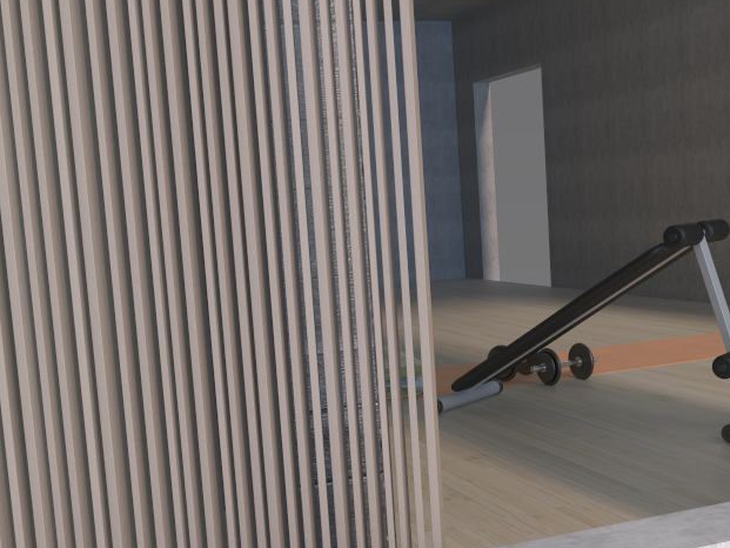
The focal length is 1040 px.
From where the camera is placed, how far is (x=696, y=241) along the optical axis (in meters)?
3.67

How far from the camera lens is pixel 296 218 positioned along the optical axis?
226 cm

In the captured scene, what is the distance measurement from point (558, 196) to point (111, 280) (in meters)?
8.14

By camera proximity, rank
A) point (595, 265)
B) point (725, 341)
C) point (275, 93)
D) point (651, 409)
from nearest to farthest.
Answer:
point (275, 93), point (725, 341), point (651, 409), point (595, 265)

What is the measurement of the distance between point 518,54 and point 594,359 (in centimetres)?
566

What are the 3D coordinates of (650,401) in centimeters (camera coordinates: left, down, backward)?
(-118, 53, -428)

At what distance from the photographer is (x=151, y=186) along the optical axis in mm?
1649

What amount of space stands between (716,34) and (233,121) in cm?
635

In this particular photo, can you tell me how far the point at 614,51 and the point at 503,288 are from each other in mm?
2474

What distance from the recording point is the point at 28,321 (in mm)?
1613

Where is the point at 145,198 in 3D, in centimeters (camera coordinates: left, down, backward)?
(35, -12, -169)

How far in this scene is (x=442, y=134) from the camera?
11362 mm

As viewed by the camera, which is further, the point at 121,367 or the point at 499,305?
the point at 499,305

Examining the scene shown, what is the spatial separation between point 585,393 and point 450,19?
7.43 meters

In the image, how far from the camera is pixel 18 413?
1629mm

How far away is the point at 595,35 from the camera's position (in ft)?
28.7

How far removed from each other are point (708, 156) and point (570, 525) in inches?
209

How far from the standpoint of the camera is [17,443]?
1.61 m

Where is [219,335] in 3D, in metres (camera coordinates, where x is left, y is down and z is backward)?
(0.24, 0.10, -1.71)

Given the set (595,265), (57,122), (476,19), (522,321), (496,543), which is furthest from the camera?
(476,19)

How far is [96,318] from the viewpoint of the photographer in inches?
64.3

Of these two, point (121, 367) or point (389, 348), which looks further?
point (389, 348)

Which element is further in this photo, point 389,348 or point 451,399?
point 451,399
